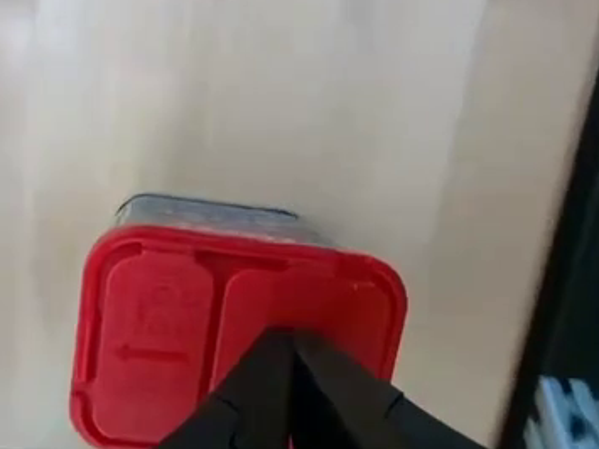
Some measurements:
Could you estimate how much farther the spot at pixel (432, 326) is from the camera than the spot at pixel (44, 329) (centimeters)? About 3.2 cm
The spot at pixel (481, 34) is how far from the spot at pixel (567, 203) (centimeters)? About 6.5 cm
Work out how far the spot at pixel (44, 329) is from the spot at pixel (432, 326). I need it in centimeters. About 13.4 cm
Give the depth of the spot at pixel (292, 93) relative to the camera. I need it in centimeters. About 17.4 cm
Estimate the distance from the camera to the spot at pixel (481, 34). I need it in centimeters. About 18.5 cm
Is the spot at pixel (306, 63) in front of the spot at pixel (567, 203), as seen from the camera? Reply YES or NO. YES
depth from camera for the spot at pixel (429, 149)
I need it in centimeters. About 18.8 cm
